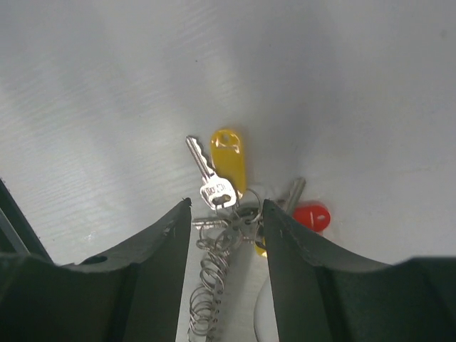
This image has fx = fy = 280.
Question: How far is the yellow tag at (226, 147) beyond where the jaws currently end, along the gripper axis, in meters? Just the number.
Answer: 0.044

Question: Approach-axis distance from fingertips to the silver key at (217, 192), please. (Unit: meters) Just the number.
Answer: 0.030

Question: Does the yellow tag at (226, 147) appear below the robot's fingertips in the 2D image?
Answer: no

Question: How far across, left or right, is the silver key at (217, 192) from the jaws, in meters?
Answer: left by 0.006

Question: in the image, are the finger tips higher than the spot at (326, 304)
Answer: yes

